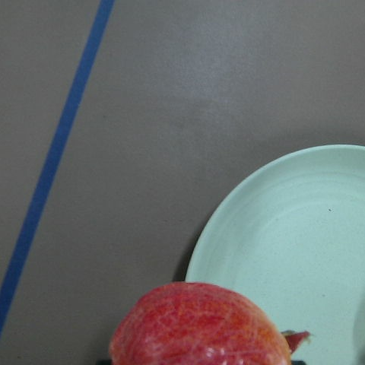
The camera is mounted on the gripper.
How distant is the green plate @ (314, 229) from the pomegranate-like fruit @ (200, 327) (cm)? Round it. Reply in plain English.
It comes to 16 centimetres.
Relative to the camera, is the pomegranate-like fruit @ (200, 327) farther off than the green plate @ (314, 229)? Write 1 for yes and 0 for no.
0
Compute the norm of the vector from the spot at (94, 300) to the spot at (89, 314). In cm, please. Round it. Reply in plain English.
It comes to 1 centimetre.
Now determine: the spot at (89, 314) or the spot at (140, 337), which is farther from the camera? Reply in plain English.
The spot at (89, 314).
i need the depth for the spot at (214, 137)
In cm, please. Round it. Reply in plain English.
Roughly 27 centimetres.
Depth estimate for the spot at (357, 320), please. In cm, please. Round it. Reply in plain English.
It's about 26 centimetres away.
